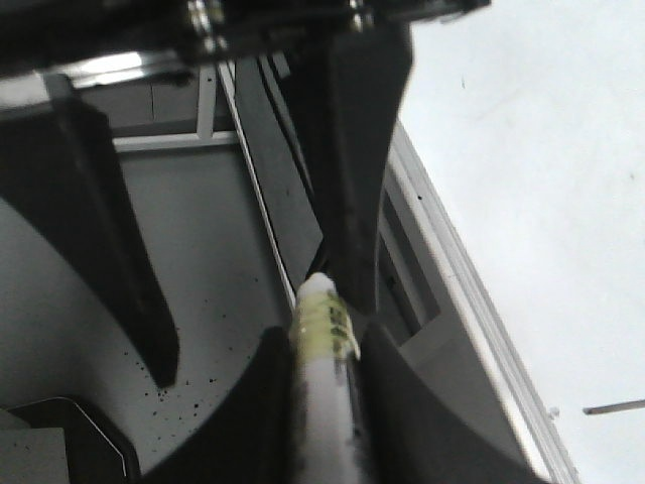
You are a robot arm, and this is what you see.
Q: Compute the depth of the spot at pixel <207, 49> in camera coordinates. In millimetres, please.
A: Close to 107 mm.
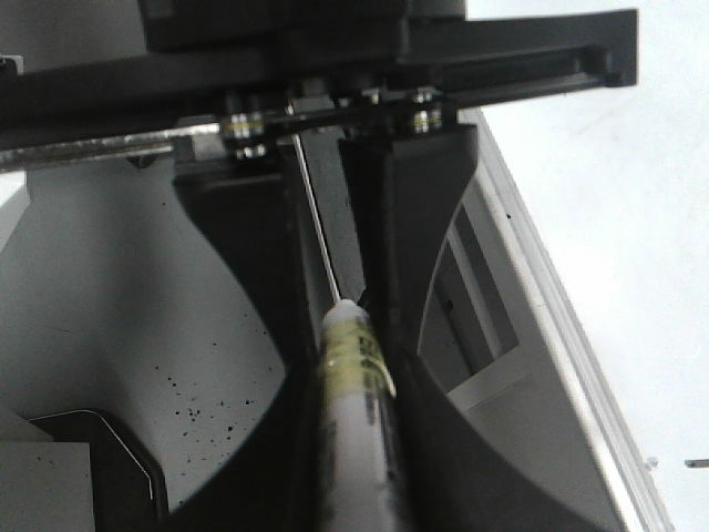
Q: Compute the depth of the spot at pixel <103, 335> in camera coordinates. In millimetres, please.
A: Close to 1084 mm.
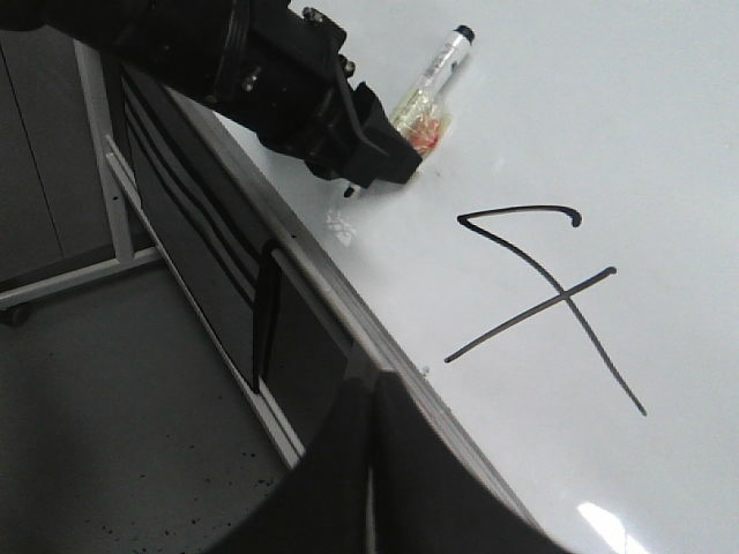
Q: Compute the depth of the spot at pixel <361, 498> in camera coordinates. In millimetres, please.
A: Close to 72 mm.
